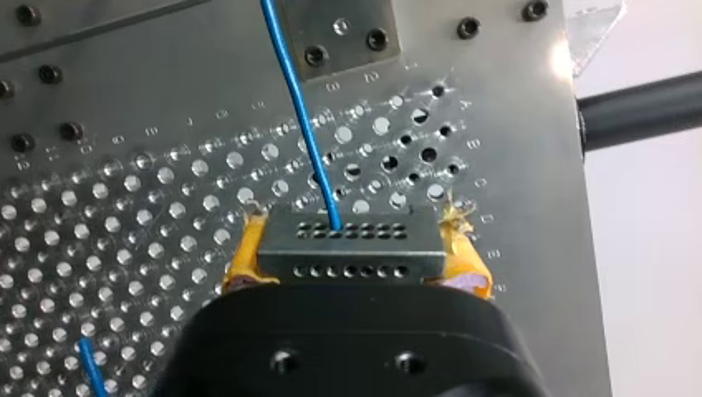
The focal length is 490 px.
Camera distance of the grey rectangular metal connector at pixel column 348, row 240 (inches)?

It's about 4.6 inches away.

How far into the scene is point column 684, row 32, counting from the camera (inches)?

Somewhere near 10.4 inches.

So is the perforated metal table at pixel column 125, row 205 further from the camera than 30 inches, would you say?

Nope

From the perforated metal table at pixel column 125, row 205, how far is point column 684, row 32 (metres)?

Close to 0.319 metres.

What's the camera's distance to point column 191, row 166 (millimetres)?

269 millimetres.

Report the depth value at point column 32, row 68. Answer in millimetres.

I'd estimate 264 millimetres.

